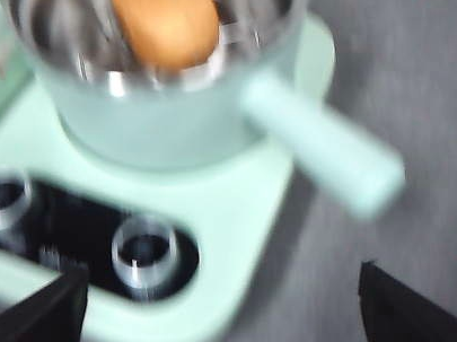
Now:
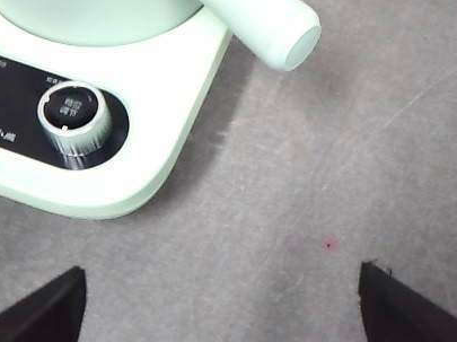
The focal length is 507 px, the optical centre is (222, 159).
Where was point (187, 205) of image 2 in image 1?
[257, 333]
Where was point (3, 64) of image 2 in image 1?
[79, 194]
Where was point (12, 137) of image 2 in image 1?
[85, 265]
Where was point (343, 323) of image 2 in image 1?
out of view
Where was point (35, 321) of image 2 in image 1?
on the gripper
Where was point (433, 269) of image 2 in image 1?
out of view
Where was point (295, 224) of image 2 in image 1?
out of view
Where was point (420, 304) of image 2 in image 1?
on the gripper
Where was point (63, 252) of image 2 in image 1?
out of view
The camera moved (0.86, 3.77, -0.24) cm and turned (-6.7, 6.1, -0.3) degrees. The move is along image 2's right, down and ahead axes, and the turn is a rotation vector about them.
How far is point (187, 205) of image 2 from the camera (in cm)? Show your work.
In image 1: (257, 333)
Lens distortion: small
Without the rotation = (257, 333) rotated by (6.7, -6.1, 0.3) degrees = (202, 269)
Parallax in y = 269 - 205 = 64 px
Pixels from centre = 269 - 159 = 110 px
Depth = (focal length · move down - pixels from centre · move ahead) / parallax = (507 · 3.77 - 110 · (-0.24)) / 64 = (1911.39 - (-26.4)) / 64 = 1937.79 / 64 = 30.3 cm
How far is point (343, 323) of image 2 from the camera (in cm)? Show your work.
In image 1: out of view, so can't triangulate
Estimated depth ≈ 28.3 cm
